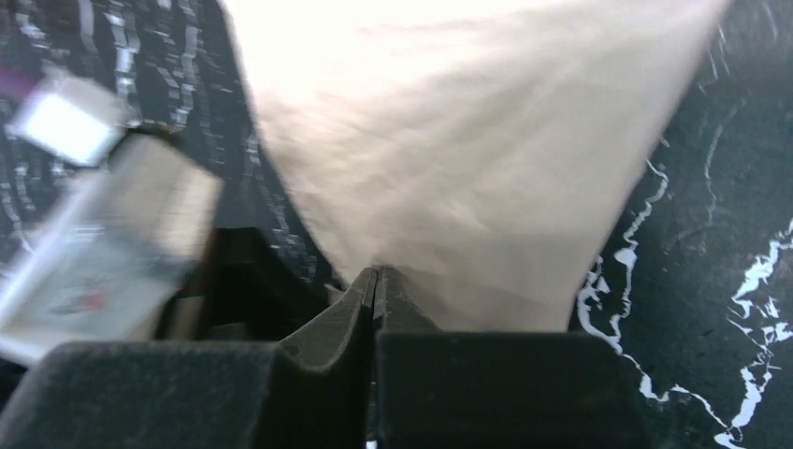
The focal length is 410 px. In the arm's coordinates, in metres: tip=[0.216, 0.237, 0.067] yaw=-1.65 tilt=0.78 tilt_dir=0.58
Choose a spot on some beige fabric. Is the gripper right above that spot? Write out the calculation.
Beige fabric: pixel (464, 117)
Spot straight below the gripper: (441, 236)
Offset right in the picture ≈ 0.014 m
Offset up in the picture ≈ 0.056 m
Picture right, in the arm's axes = (cos(yaw), sin(yaw)) = (cos(-1.65), sin(-1.65)) = (-0.079, -0.997)
Picture up, in the arm's axes = (-sin(yaw), cos(yaw)) = (0.997, -0.079)
Move = offset right * picture right + offset up * picture up = 0.014 * (-0.079, -0.997) + 0.056 * (0.997, -0.079) = (0.055, -0.018) m
Goal = tip + move = (0.216, 0.237) + (0.055, -0.018) = (0.271, 0.219) m
Distance to move = sqrt(0.055^2 + (-0.018)^2) = 0.058 m
Lined up (within 0.02 m)? 0.058 >= 0.02, so no
